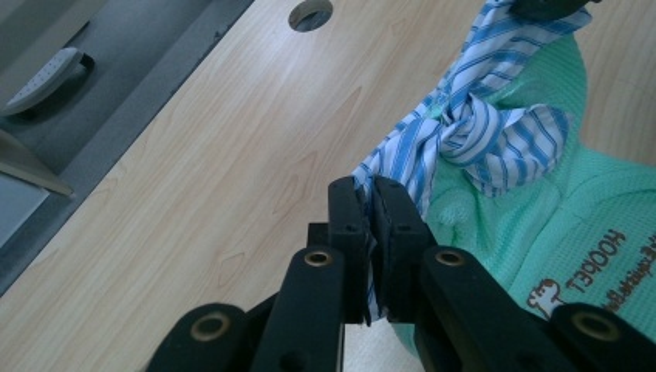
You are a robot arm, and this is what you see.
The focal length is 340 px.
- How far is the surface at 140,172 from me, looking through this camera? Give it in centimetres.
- ~32.2 centimetres
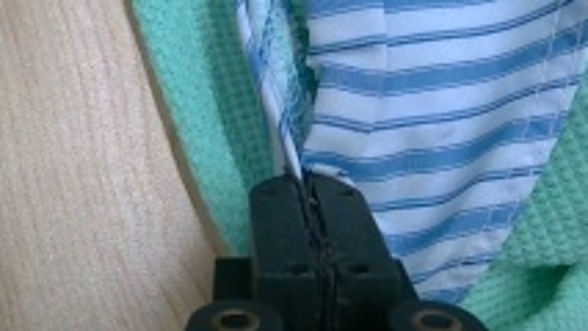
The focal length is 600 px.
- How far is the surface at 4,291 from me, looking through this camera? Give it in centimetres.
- ~9.5 centimetres
